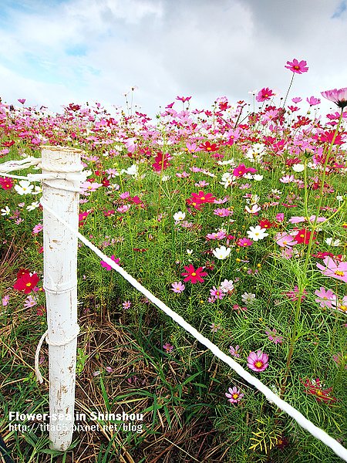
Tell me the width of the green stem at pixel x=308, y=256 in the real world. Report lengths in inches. 0.2 inches
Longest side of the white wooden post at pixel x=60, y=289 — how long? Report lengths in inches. 23.7 inches
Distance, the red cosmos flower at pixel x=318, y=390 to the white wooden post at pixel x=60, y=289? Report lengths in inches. 22.0 inches
